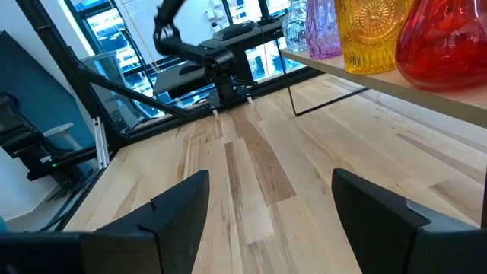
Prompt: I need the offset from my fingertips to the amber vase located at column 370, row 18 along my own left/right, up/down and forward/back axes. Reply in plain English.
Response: 3.5 inches to the right, 3.0 inches up and 5.1 inches forward from the fingertips.

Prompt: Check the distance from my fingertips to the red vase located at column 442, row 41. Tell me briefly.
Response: Roughly 5.3 inches.

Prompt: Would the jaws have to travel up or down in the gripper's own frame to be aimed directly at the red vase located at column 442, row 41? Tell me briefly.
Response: Shift up.

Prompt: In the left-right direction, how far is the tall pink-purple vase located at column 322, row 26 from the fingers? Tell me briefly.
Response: Should be 3.2 inches to the right.

